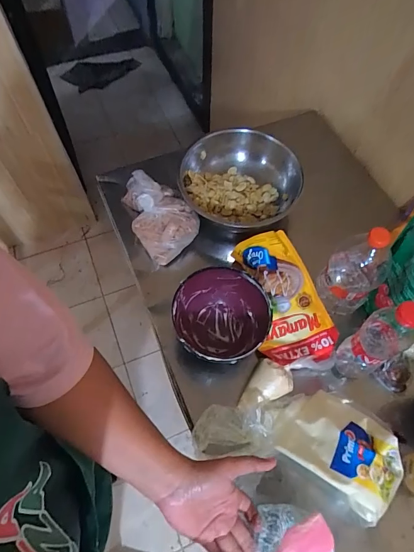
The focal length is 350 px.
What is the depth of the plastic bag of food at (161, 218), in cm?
71.3
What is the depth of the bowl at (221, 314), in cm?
62.4
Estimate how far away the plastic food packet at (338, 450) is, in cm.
51.9
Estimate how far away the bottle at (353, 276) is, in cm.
61.1
